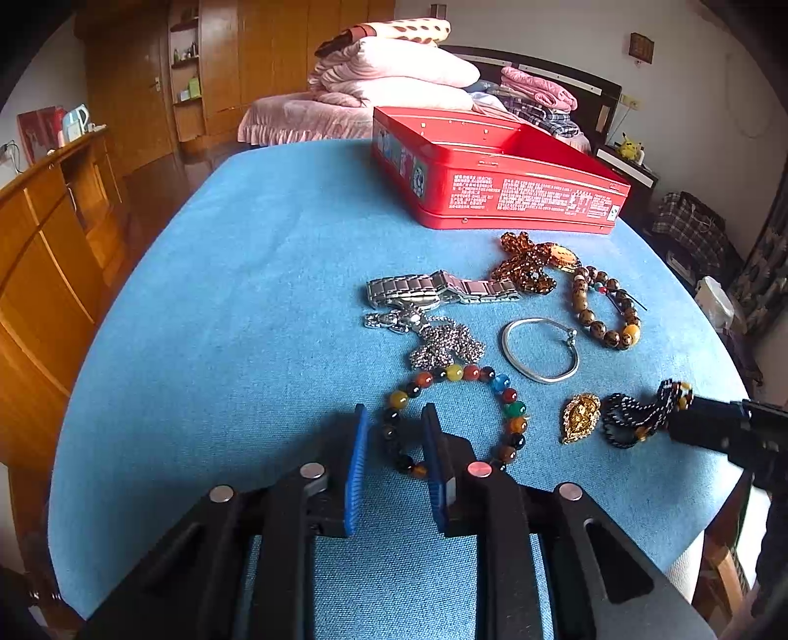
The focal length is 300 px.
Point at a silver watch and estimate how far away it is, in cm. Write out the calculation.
Pixel: (425, 290)
Edge pixels: (441, 270), (444, 302)
Span in the image = sqrt((444 - 441)^2 + (302 - 270)^2) = 32 px
Actual span ≈ 1.9 cm
Depth = focal length * actual span / span in the image = 300 * 1.9 / 32 = 17.8 cm
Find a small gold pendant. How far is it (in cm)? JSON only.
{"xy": [581, 414], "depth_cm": 12.7}
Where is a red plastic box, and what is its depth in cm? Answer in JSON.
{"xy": [463, 170], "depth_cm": 19.0}
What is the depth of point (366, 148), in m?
0.365
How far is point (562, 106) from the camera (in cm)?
116.1
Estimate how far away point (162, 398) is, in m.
0.119
